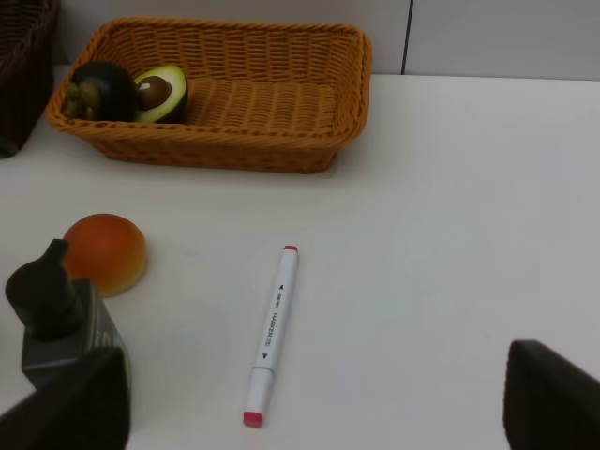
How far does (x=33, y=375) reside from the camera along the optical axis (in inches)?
12.26

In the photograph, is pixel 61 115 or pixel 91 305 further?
pixel 61 115

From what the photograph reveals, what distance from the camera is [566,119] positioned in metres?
0.602

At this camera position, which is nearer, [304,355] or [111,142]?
[304,355]

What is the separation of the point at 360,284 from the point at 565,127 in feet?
0.988

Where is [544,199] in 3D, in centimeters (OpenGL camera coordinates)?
(22.7, 2.8, -52.5)

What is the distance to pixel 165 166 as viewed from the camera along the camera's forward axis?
0.568m

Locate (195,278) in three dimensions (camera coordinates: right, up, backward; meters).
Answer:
(-0.086, -0.041, -0.473)

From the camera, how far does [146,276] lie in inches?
18.75

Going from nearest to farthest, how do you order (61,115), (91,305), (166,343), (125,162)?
(91,305), (166,343), (61,115), (125,162)

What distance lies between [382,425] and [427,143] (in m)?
0.304

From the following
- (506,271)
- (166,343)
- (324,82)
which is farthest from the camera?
(324,82)

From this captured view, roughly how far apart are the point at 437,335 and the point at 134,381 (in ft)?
0.746

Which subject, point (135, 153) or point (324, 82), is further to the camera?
point (324, 82)

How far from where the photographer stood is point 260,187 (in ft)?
1.789

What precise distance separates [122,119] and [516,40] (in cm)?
42.6

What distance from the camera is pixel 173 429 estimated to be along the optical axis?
1.272ft

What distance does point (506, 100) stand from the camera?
0.627m

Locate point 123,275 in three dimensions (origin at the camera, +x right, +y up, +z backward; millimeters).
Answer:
(-137, -36, -447)

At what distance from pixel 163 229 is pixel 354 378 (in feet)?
0.723

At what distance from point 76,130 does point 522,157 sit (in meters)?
0.423

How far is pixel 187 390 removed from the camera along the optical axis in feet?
1.334

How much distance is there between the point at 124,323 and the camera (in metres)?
0.445
